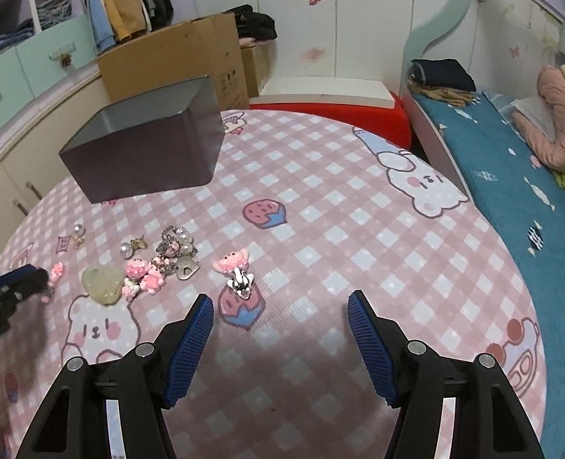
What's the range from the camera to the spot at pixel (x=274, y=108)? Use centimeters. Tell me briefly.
Roughly 111.4 cm.
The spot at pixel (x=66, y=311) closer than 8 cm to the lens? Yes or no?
no
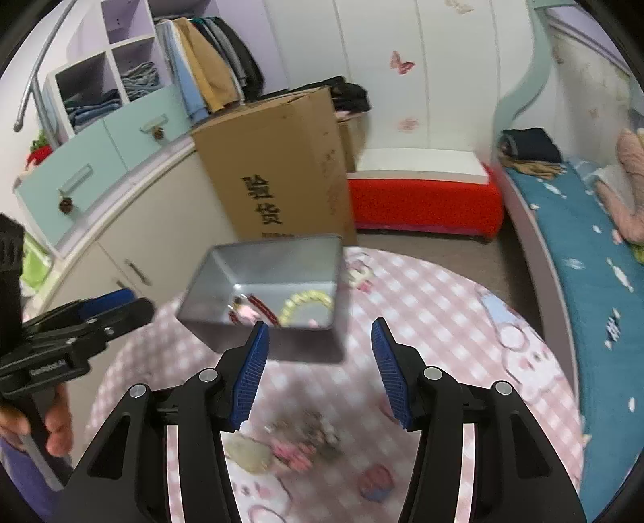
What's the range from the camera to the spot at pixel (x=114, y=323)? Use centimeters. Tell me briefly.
Roughly 11.1 cm.
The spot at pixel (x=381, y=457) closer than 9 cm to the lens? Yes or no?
no
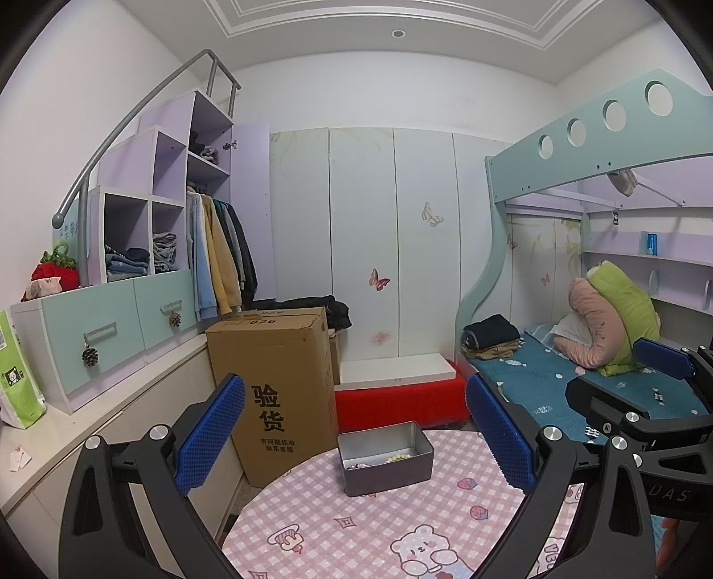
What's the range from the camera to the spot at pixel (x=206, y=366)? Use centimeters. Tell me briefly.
Roughly 95.9 cm.
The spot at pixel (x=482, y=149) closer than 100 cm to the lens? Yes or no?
no
